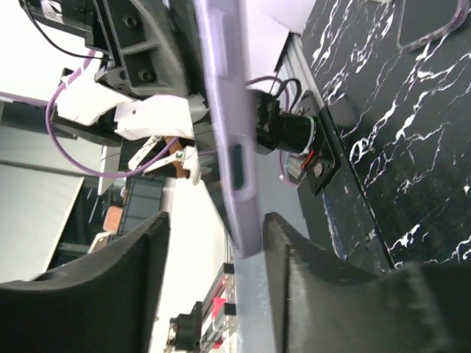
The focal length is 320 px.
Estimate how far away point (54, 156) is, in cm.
310.5
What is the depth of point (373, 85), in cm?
38.6
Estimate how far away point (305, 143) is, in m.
0.49
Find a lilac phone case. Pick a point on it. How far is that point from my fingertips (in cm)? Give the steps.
Where the fingertips would meet: at (215, 217), depth ≈ 14.9 cm
Lilac phone case: at (224, 86), depth ≈ 9.2 cm
Ahead = object depth - fingertip depth = 9.2 - 14.9 = -5.7 cm
Right of the fingertips ≈ 0.5 cm
Down from the fingertips ≈ -4.4 cm
Distance = √(ahead² + right² + down²) = √((-5.7)² + 0.5² + (-4.4)²) = 7.2 cm
